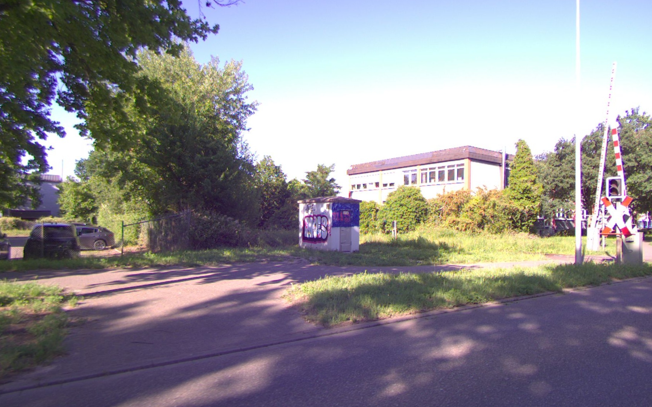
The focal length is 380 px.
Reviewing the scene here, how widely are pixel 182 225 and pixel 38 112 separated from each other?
788 centimetres

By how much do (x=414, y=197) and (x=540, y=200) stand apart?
12706mm

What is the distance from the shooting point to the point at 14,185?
39.6ft

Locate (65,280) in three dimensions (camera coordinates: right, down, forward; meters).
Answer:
(-5.66, 1.60, 8.07)

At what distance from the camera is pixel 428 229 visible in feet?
94.5

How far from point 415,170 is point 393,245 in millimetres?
25526

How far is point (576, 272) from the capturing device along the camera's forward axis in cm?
1032

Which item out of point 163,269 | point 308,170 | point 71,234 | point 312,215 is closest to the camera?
point 163,269

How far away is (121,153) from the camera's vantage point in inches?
920

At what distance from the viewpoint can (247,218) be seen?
21596mm

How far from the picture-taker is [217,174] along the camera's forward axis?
20.0m

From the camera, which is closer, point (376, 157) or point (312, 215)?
point (312, 215)

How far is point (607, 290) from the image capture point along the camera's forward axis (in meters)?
8.26

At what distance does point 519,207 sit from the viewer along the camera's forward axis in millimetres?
30322

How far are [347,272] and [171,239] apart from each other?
13.3 m

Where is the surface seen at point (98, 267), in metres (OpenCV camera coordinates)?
(-6.05, 1.64, 9.91)

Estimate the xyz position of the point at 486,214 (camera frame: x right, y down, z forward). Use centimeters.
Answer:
(1261, 88, 3063)

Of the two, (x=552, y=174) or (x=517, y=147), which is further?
(x=552, y=174)

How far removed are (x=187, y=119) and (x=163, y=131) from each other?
4.27 feet

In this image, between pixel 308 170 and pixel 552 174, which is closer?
pixel 552 174

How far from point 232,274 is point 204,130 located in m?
13.1

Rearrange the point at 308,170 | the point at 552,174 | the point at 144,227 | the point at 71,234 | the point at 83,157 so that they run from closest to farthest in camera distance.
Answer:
the point at 71,234
the point at 144,227
the point at 552,174
the point at 308,170
the point at 83,157

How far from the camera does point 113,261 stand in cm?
1083
